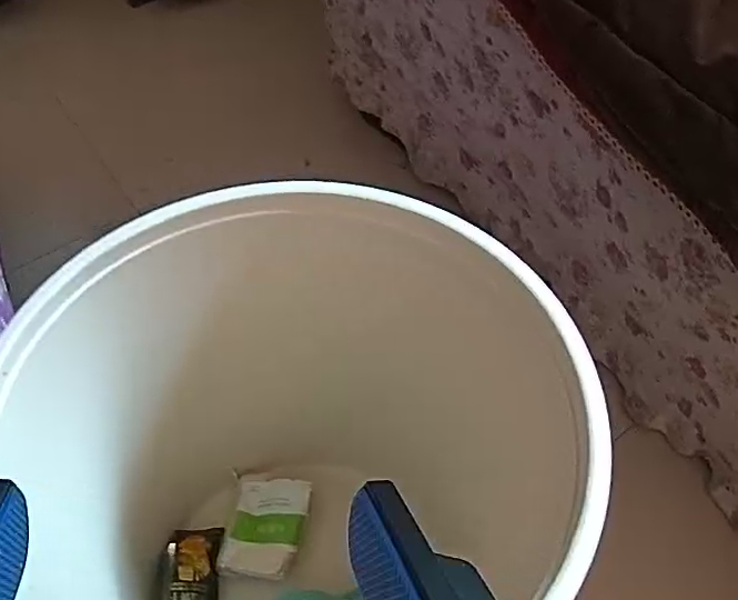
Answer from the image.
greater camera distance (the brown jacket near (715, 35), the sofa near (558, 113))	The sofa
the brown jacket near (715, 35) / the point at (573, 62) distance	11.9 centimeters
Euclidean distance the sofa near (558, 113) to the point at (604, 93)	11.6 centimeters
